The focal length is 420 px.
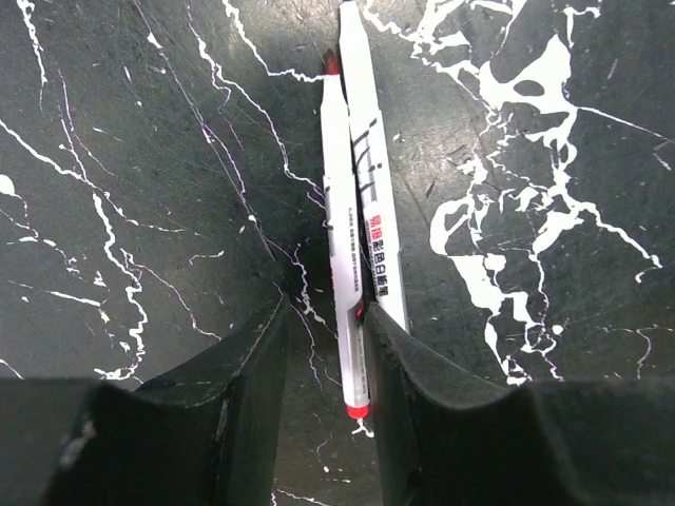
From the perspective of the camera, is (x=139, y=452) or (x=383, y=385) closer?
(x=139, y=452)

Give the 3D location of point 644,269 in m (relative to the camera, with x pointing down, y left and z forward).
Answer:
(0.005, -0.119, 0.154)

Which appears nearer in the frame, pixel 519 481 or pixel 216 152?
pixel 519 481

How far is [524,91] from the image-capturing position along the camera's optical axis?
0.126m

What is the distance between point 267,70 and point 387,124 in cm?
4.0

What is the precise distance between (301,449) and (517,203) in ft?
0.455

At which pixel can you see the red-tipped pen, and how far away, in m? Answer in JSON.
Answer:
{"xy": [340, 242], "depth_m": 0.136}

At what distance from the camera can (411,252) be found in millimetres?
148

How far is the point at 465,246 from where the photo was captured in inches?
5.81

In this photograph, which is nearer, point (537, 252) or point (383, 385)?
point (383, 385)

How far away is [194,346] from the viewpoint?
0.529ft

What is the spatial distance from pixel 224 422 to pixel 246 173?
8.9 centimetres

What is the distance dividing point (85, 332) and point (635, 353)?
0.222m

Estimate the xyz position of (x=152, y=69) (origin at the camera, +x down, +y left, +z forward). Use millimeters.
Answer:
(-55, 52, 120)

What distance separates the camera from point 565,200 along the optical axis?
14.2cm

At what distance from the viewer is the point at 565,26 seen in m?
0.119

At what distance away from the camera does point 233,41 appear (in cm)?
11.8

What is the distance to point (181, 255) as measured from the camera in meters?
0.145
